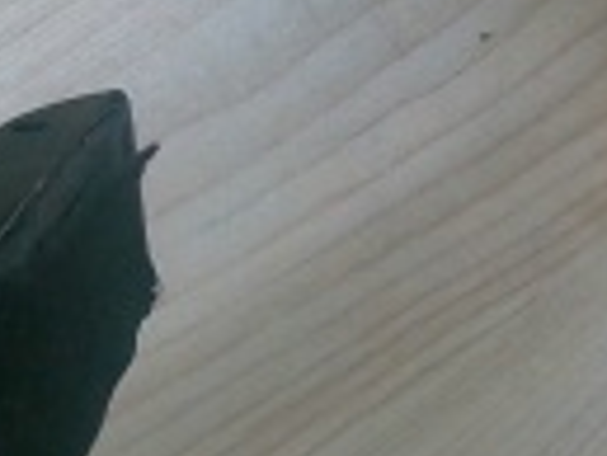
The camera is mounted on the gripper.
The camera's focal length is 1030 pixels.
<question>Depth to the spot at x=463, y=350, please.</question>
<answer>7.9 inches</answer>
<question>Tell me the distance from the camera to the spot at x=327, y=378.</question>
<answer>8.0 inches</answer>
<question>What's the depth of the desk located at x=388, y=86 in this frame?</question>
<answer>8.2 inches</answer>
